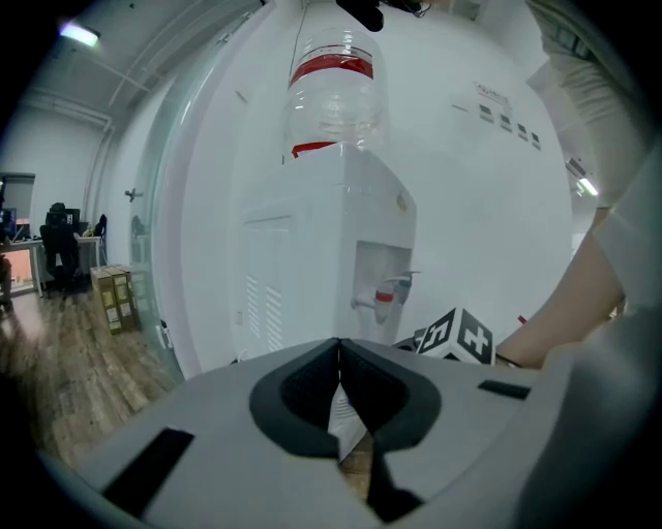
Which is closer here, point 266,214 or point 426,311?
point 266,214

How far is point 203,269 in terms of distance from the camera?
0.495 m

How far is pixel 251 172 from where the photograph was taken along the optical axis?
54.8 centimetres

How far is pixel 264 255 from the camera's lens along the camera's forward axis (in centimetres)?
23.0

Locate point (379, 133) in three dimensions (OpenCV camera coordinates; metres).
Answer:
(0.173, -0.492, 0.473)

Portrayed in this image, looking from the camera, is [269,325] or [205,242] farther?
[205,242]

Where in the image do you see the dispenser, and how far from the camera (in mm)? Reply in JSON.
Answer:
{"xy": [353, 239], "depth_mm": 149}

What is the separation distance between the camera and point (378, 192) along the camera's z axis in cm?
17.2

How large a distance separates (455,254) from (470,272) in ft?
0.327

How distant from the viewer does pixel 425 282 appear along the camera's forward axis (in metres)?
0.512

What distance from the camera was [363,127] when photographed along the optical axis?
475mm

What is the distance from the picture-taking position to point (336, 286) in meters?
0.146

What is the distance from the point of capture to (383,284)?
218mm

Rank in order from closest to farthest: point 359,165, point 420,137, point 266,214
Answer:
point 359,165, point 266,214, point 420,137

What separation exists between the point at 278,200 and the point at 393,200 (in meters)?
0.161

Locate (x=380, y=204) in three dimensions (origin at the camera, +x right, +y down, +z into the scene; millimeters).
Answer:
(57, -74, 179)

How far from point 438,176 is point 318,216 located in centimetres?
57.8

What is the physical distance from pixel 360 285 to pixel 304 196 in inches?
4.63
